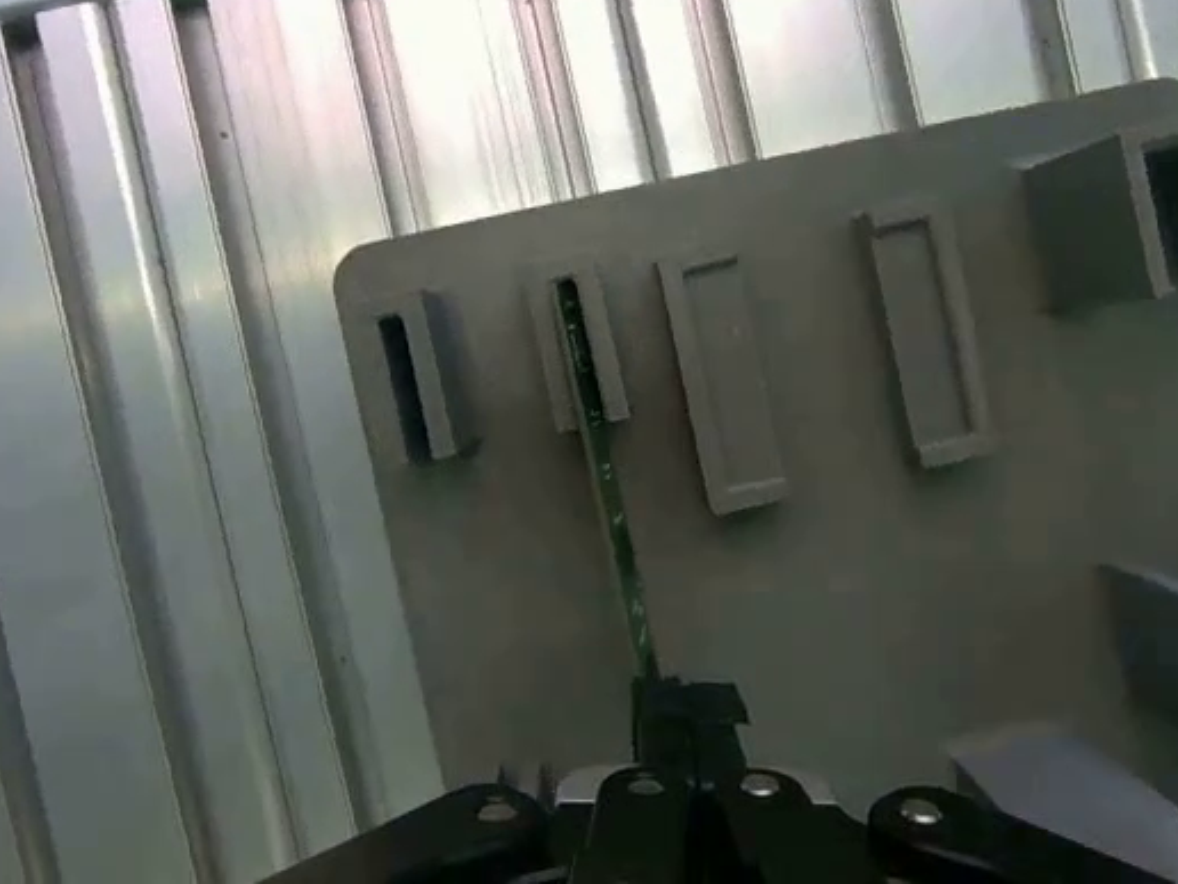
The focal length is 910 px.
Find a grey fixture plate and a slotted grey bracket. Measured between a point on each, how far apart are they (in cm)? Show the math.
Grey fixture plate: pixel (896, 588), depth ~ 21.0 cm
Slotted grey bracket: pixel (912, 243), depth ~ 20.0 cm
Gap across the image ~ 7.9 cm
Depth gap = 21.0 - 20.0 = 1.0 cm
Straight-line distance = sqrt(gap across the image**2 + depth gap**2) = sqrt(7.9**2 + 1.0**2) = 8.0 cm
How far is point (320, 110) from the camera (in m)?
0.212
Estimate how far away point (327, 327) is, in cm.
21.2
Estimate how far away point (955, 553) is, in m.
0.210
